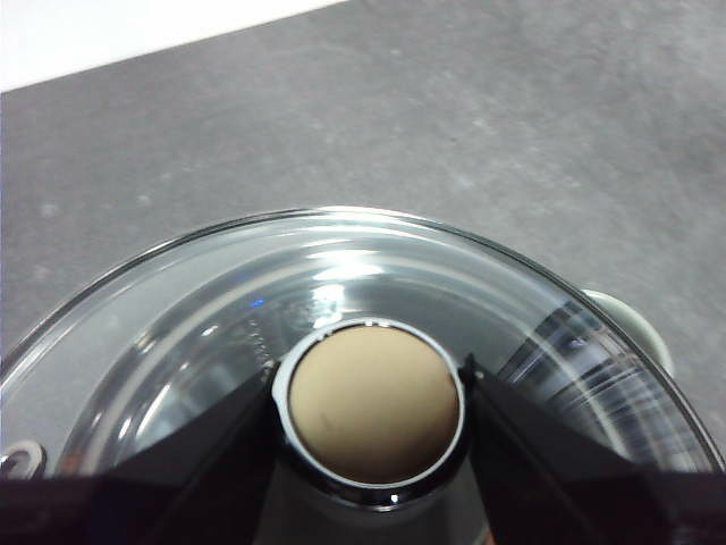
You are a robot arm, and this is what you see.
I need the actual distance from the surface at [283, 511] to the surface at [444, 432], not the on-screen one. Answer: Roughly 41 millimeters
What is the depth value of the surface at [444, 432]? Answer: Roughly 107 millimeters
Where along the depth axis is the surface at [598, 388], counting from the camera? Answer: Roughly 171 millimeters
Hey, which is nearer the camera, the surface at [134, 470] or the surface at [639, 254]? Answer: The surface at [134, 470]
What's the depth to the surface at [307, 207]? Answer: Roughly 456 millimeters
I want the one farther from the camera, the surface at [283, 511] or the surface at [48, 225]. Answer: The surface at [48, 225]
